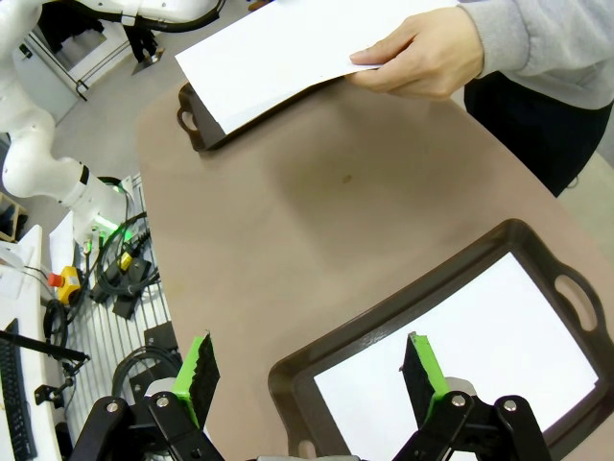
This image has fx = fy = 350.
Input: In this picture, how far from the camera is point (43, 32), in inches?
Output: About 89.6in
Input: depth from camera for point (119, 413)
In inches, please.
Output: About 3.2in
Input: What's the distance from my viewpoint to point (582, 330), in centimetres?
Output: About 32.1cm
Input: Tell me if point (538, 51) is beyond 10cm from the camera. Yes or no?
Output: Yes
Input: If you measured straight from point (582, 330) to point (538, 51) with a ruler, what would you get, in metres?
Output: About 0.328m
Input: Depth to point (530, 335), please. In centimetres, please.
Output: About 34.8cm
